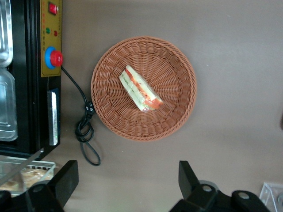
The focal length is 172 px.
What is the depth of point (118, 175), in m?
0.608
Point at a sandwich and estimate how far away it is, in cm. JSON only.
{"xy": [141, 88], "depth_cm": 42.8}
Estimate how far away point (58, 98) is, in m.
0.494
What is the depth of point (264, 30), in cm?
47.7
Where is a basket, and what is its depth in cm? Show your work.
Location: (184, 113)
Opposite edges: (92, 75), (194, 101)
Apparent size = sqrt((194 - 92)^2 + (101 - 75)^2) = 105 px
Physical size: about 29.0 cm
Depth = focal length * physical size / apparent size = 172 * 29.0 / 105 = 47.5 cm
